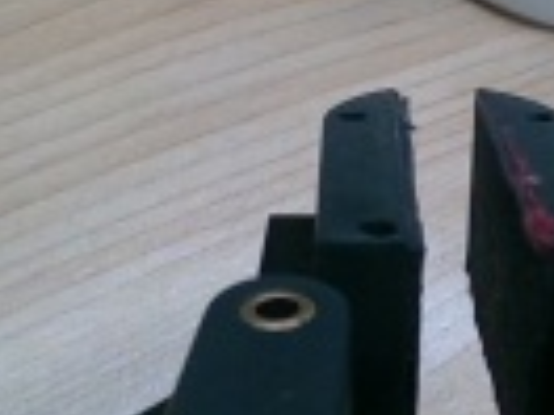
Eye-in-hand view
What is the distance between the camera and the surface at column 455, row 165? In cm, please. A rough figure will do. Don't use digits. Eighteen centimetres.
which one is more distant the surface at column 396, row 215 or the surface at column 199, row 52 The surface at column 199, row 52.
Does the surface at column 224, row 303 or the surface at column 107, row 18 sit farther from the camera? The surface at column 107, row 18.
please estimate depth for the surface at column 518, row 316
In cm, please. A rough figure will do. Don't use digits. Eight centimetres.
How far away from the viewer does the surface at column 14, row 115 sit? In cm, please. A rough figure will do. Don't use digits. Eighteen centimetres.
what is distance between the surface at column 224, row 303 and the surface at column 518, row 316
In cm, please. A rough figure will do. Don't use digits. Three centimetres.
